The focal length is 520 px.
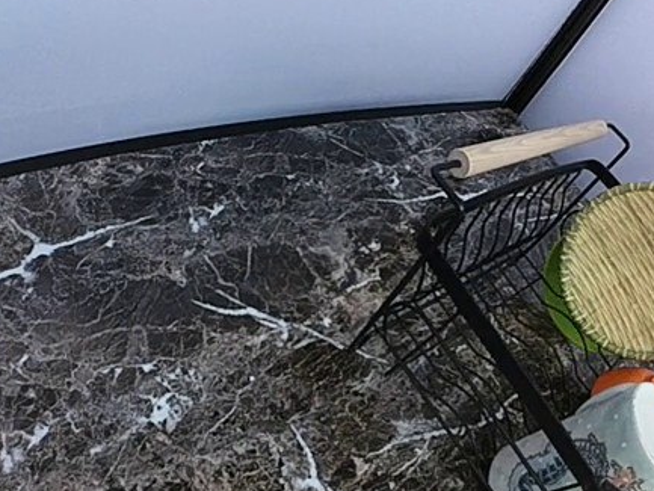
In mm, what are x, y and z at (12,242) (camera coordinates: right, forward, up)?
(-252, 365, 2)

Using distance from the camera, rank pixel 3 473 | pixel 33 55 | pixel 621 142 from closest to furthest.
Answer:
pixel 3 473 → pixel 33 55 → pixel 621 142

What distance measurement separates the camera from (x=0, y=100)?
1.195ft

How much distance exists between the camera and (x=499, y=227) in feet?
1.963

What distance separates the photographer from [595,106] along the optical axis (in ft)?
2.551

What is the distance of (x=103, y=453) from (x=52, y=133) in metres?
0.290

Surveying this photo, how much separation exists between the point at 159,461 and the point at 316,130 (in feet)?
1.310

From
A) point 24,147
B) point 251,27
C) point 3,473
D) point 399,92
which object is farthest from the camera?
point 399,92

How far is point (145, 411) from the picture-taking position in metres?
0.335

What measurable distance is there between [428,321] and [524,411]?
0.140 m

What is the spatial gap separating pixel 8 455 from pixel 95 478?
0.203 feet

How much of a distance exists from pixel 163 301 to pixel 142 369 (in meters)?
0.060

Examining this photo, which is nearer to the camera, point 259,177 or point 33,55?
point 33,55

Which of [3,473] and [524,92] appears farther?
[524,92]

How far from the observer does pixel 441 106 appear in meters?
0.731

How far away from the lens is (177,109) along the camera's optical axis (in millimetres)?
500

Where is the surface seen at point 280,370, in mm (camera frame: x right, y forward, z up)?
(-37, 394, -97)

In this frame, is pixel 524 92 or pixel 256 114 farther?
pixel 524 92

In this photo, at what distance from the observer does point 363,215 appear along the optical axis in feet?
1.749

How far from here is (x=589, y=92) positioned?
780 mm

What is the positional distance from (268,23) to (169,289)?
0.267 meters

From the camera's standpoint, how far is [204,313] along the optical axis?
39.8 centimetres

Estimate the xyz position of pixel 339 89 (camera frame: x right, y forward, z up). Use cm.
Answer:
(1.4, 61.6, 19.0)
